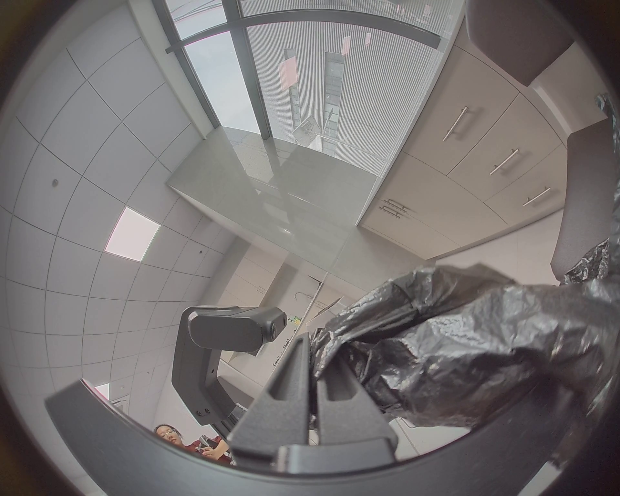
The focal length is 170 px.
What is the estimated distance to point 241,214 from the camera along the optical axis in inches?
53.42

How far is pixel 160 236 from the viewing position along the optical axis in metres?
1.61

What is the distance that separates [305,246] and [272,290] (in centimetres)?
178.3

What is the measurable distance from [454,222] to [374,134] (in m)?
0.82

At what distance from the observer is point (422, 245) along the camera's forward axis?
1.08 m

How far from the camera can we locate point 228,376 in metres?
2.39

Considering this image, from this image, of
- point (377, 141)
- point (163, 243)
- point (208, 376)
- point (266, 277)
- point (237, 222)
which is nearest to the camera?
point (208, 376)

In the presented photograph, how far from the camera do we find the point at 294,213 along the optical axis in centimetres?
135.4

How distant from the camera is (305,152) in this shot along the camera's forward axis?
152.5cm

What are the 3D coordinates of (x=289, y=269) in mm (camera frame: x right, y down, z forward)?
(-356, 369, 2888)

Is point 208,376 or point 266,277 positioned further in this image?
point 266,277

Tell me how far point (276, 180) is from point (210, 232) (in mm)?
1645

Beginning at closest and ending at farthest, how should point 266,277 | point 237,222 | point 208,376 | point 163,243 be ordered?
point 208,376, point 237,222, point 163,243, point 266,277

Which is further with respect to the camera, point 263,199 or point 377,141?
point 263,199

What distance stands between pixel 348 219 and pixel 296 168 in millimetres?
692

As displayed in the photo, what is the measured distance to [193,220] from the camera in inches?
79.78

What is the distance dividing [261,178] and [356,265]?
3.741 ft

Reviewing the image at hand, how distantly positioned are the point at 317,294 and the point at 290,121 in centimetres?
225.1

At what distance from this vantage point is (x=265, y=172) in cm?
146.5

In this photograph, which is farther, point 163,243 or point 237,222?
point 163,243

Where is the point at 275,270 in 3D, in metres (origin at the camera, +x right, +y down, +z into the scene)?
(-0.567, 0.371, 2.721)

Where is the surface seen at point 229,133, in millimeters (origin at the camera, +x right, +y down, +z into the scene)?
(-952, -1365, 1635)

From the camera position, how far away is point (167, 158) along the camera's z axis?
134.8 cm
